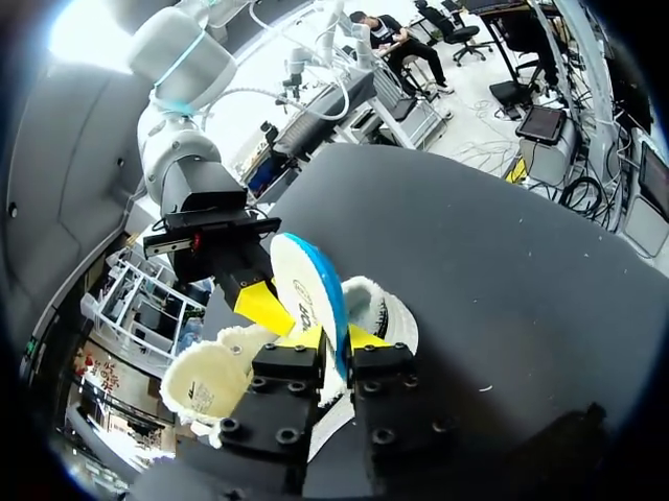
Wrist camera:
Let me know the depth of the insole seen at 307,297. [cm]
Approximately 11.9cm.
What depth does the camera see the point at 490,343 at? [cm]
The depth is 10.1cm.
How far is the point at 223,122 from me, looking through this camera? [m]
Roughly 3.375m.
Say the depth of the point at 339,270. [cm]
The point at 339,270 sits about 24.8cm away.
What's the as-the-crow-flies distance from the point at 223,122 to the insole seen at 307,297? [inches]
That's roughly 180.8in.
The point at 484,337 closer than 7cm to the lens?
no
